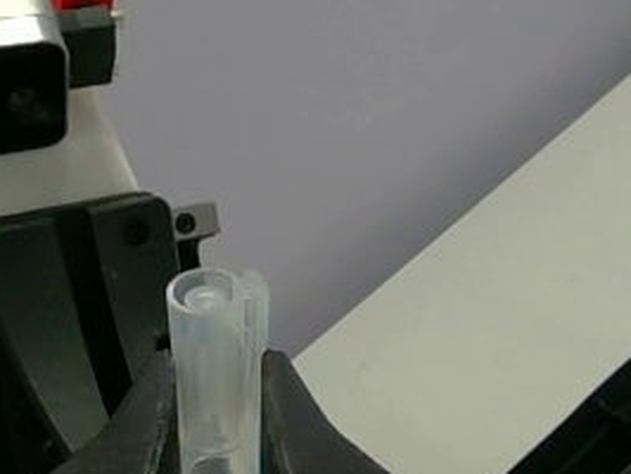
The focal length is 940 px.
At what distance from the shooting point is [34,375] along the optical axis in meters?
0.219

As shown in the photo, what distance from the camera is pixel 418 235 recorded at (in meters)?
0.935

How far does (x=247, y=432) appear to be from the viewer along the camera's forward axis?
14.9 centimetres

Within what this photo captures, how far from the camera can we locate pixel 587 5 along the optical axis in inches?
37.52

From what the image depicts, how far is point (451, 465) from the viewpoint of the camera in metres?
0.648

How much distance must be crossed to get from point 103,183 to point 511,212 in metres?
0.645

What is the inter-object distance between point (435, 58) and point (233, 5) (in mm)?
208

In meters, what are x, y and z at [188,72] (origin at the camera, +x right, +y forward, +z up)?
(-0.110, 0.800, 0.142)

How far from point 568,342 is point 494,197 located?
23.7cm

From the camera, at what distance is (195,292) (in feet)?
0.444

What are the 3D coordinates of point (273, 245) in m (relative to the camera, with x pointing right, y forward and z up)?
(-0.040, 0.872, -0.008)

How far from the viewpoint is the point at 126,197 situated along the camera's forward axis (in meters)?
0.246

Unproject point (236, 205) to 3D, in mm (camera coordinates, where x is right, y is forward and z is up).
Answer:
(-73, 847, 29)

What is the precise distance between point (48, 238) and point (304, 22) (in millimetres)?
633

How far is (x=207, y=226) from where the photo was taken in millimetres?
266

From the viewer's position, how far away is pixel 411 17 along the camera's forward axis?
87.5 centimetres

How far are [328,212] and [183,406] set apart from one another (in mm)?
746

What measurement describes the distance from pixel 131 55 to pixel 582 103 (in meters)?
0.471
